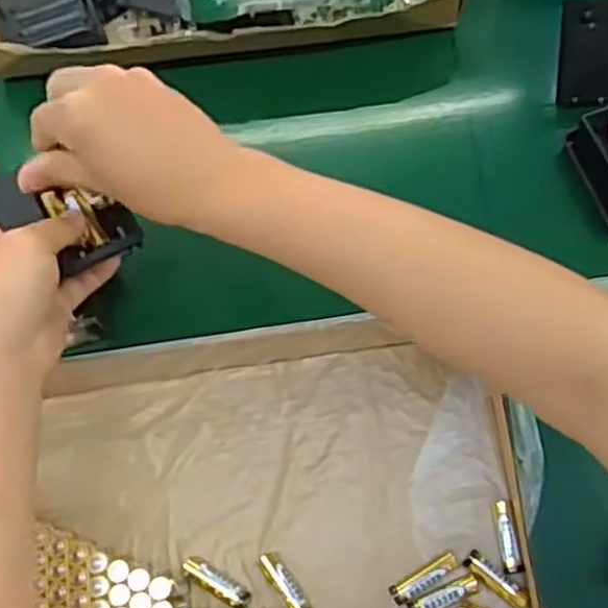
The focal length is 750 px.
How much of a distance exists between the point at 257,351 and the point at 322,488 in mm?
106

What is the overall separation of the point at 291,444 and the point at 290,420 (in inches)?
0.71

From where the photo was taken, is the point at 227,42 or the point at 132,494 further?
the point at 227,42

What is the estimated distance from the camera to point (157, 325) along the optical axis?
68.3 cm

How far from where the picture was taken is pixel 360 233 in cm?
41.3

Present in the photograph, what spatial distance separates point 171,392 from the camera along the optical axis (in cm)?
55.4

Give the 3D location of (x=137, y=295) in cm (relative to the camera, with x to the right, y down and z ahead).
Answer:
(-13.9, -0.3, 67.8)

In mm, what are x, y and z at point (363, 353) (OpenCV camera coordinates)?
(45, 38, 541)

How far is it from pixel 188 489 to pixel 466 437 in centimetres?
19.9

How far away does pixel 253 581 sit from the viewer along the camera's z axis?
503mm

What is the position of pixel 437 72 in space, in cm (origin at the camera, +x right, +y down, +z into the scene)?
(12.3, -20.4, 68.2)

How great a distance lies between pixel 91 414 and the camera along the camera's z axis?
567 mm

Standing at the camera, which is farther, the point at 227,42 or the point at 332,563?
the point at 227,42

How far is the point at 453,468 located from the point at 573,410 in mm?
171

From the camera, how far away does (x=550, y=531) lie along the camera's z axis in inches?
20.56

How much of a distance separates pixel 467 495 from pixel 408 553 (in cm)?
5.7

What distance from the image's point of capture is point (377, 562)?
498 millimetres

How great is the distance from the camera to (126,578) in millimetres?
470

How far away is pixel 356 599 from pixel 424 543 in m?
0.059

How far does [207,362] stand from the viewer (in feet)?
1.819
